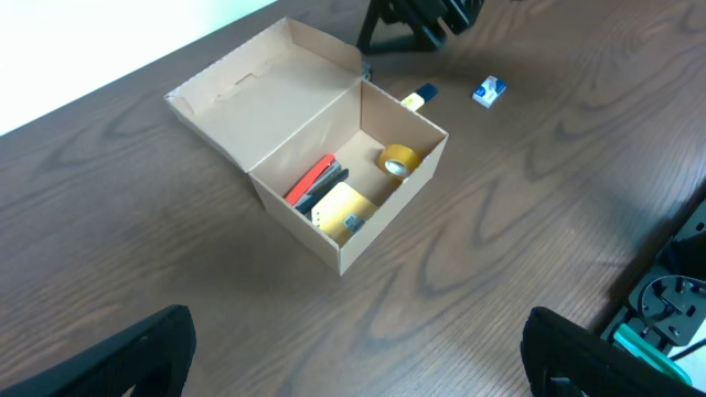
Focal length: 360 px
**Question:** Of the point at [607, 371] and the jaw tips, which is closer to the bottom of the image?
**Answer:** The point at [607, 371].

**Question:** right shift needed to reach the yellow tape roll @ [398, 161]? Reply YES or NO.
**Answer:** YES.

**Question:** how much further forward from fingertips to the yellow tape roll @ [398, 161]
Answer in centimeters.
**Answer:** 36.5 cm.

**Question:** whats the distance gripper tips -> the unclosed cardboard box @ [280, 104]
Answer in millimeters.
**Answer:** 389 mm.

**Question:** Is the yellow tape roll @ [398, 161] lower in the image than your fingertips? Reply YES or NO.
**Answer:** NO.

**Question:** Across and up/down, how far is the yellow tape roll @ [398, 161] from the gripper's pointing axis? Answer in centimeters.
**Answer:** Right: 5.5 cm and down: 8.8 cm.

